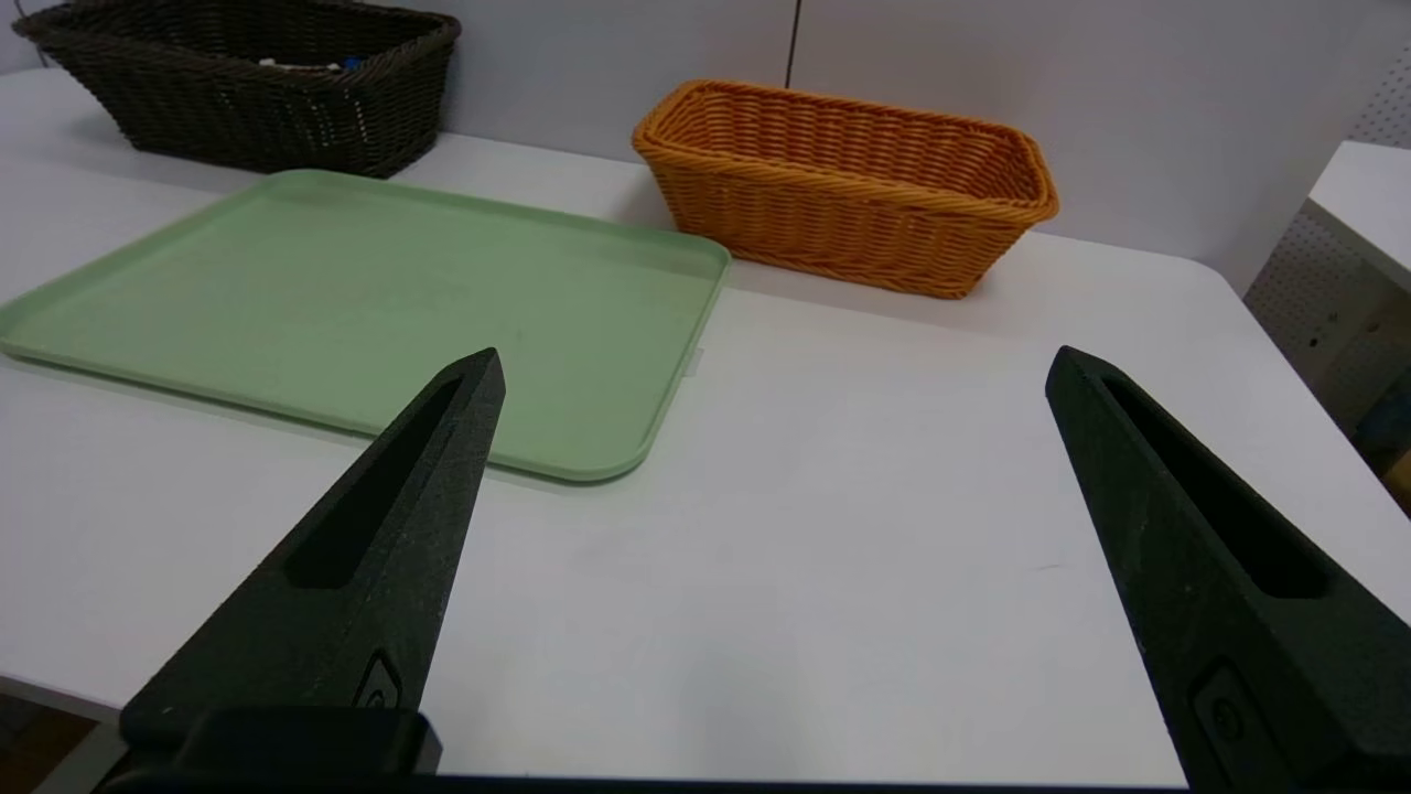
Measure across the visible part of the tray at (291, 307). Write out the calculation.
Physical size ~ 37.6 cm
Opposite edges: (109, 253), (683, 368)
Apparent size = sqrt((683 - 109)**2 + (368 - 253)**2) = 585 px
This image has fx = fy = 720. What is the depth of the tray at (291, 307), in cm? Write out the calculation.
Depth = focal length * physical size / apparent size = 720 * 37.6 / 585 = 46.3 cm
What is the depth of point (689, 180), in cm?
49.7
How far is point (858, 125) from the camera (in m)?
0.61
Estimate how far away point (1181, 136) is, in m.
0.58
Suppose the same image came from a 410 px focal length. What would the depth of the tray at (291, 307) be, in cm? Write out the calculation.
Depth = focal length * physical size / apparent size = 410 * 37.6 / 585 = 26.4 cm
